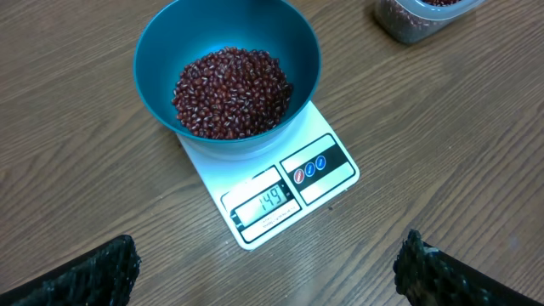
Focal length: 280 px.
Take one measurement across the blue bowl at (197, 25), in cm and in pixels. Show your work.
Actual size ≈ 16.3 cm
Opposite edges: (133, 72), (320, 72)
Size in the image = 320 − 133 = 187 px
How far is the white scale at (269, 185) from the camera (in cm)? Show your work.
Actual size ≈ 15.2 cm
Opposite edges: (211, 194), (328, 124)
Size in the image = √((328 − 211)² + (194 − 124)²) = 136 px
Distance from the camera = focal length × actual size / size in the image = 280 × 15.2 / 136 = 31.3 cm
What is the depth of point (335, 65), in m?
0.369
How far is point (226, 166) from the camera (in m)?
0.297
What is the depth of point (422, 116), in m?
0.347
